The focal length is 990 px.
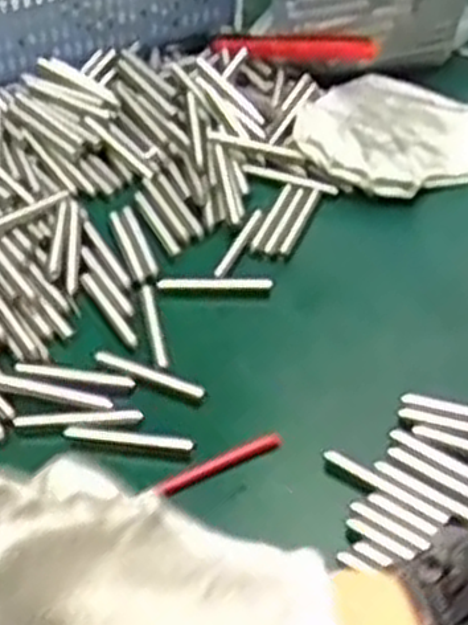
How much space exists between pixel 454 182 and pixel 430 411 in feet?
0.596

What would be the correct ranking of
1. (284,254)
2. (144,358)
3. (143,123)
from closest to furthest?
1. (144,358)
2. (284,254)
3. (143,123)

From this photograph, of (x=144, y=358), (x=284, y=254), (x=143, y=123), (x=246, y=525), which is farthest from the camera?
(x=143, y=123)

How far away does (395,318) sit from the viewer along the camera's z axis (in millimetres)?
515

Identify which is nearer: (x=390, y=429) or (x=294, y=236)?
(x=390, y=429)

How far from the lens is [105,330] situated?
49.6cm

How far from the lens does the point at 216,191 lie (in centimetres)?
56.9

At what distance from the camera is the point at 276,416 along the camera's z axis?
17.97 inches

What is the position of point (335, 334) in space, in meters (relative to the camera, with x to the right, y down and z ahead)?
(0.050, 0.011, 0.503)

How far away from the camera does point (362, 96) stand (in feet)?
2.100

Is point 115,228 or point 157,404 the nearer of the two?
point 157,404

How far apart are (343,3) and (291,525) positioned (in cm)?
35.4

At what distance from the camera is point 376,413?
45.8 centimetres

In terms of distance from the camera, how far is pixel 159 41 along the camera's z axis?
2.235 feet

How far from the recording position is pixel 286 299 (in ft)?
1.696

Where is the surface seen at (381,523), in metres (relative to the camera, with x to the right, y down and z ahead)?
(0.061, 0.088, 0.414)

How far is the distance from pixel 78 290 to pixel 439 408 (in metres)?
0.192

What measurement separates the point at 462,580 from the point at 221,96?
40.2 cm

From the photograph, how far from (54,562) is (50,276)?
272mm

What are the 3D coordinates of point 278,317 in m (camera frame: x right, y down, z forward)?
(0.022, 0.003, 0.502)

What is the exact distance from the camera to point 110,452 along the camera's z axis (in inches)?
17.41

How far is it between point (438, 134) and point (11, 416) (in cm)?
31.9

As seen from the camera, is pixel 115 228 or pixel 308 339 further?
pixel 115 228
